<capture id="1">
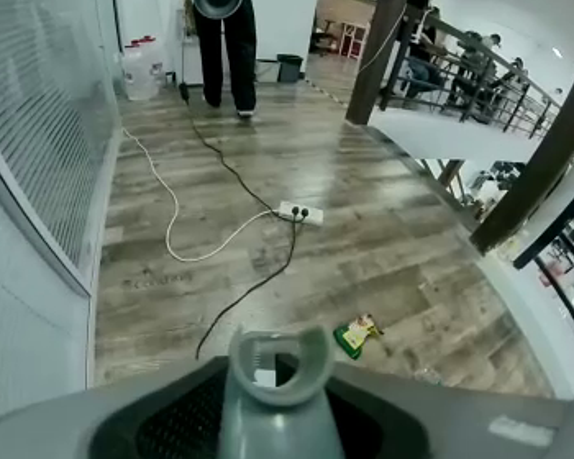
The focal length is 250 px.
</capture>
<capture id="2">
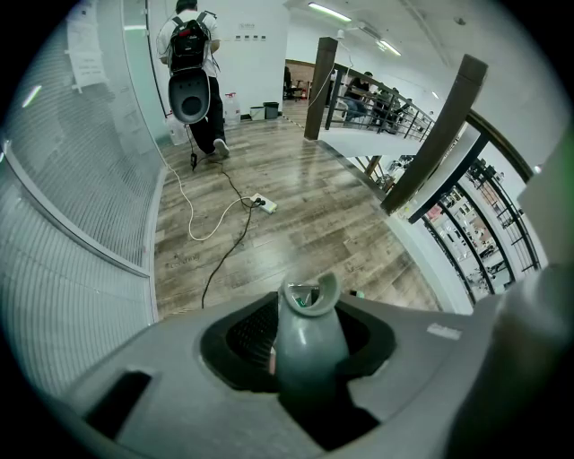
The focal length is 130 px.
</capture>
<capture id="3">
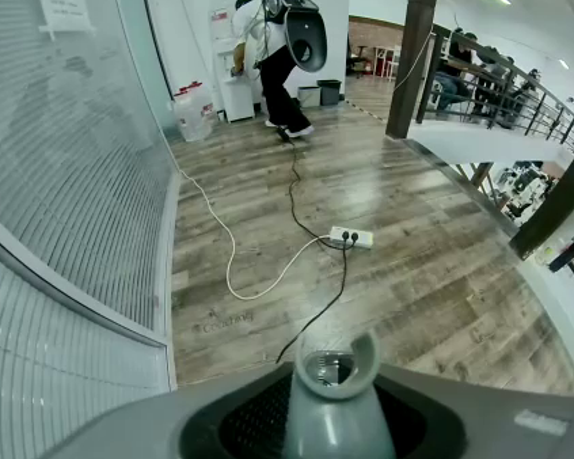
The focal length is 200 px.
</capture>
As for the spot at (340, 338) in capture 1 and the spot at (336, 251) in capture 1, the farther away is the spot at (336, 251) in capture 1.
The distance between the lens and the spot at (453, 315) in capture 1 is 97 centimeters.
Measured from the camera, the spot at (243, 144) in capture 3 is 185 centimeters away.
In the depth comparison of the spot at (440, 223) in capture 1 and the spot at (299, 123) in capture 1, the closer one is the spot at (440, 223) in capture 1.
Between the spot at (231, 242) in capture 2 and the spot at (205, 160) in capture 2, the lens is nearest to the spot at (231, 242) in capture 2.
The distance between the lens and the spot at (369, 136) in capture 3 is 180 centimeters.
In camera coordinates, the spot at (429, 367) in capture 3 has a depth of 54 centimeters.
